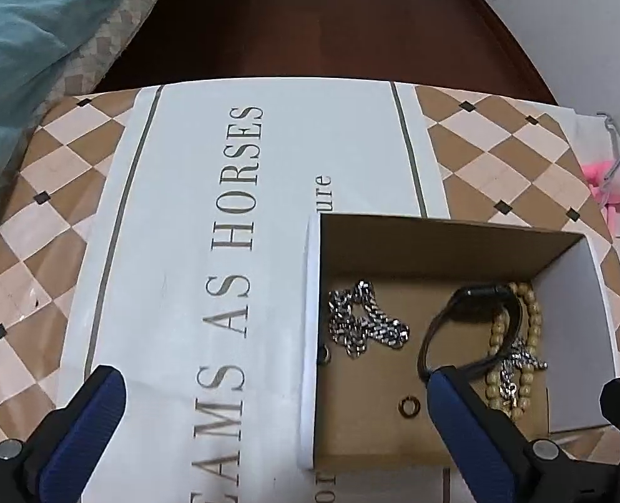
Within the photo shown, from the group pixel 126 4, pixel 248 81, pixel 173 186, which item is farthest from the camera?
pixel 126 4

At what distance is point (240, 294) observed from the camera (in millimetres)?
237

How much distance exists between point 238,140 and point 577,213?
310 mm

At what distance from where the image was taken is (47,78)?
1.027 feet

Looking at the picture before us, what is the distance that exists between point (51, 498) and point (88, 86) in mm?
475

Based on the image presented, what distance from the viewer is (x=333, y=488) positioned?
0.186m

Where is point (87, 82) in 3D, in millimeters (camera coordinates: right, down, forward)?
(-270, -214, 384)

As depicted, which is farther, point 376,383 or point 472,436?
point 376,383

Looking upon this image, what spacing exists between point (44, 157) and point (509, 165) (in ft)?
1.382

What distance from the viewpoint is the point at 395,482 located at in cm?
18.9

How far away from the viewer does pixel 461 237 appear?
0.665ft

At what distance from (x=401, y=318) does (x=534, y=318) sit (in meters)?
0.100

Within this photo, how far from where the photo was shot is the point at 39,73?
29.2cm

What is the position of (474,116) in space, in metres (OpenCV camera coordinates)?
(0.163, -0.131, 0.334)

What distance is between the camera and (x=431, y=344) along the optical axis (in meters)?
0.228

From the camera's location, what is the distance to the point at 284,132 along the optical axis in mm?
304

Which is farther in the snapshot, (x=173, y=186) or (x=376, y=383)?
(x=173, y=186)
